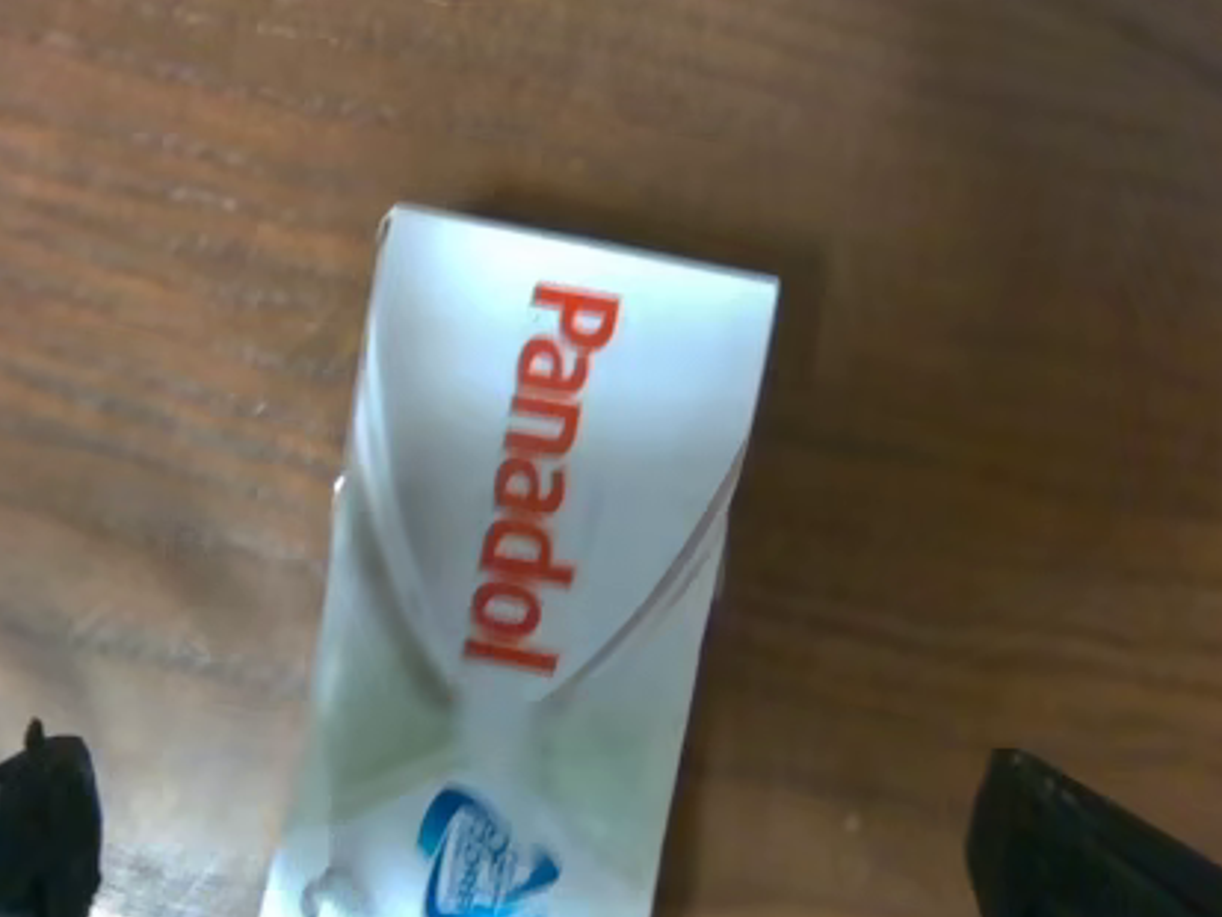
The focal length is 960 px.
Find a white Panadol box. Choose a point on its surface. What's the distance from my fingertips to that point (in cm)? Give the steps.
Where the fingertips would meet: pixel (530, 825), depth ≈ 9.5 cm
White Panadol box: pixel (563, 353), depth ≈ 11.7 cm
Forward = object depth - fingertip depth = 11.7 - 9.5 = 2.2 cm
Right of the fingertips ≈ 0.4 cm
Down from the fingertips ≈ -4.9 cm
Distance = √(forward² + right² + down²) = √(2.2² + 0.4² + (-4.9)²) = 5.4 cm
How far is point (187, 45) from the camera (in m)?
0.15
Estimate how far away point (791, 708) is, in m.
0.15
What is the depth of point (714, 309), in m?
0.12
